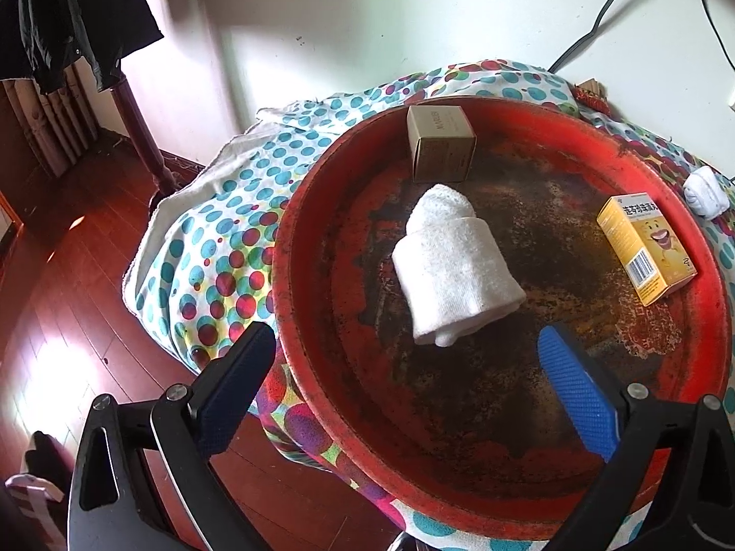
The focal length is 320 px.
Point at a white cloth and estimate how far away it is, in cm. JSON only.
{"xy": [458, 284], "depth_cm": 13.9}
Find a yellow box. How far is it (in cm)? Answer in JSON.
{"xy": [651, 252], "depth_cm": 17.6}
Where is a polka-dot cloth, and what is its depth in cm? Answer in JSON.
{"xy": [205, 284], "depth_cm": 29.5}
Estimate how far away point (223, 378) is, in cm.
6.9
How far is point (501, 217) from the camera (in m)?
0.227
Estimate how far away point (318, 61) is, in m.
0.517
